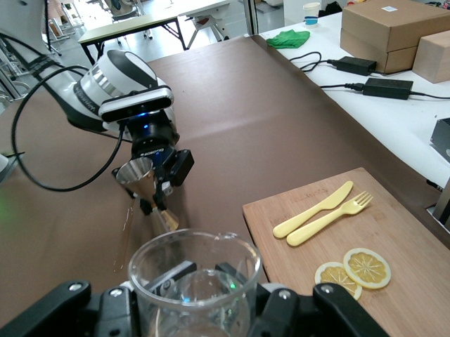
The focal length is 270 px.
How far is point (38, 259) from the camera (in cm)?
51.2
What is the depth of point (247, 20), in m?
1.291
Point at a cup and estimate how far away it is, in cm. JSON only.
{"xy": [194, 277], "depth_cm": 14.2}
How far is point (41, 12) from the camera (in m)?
0.425
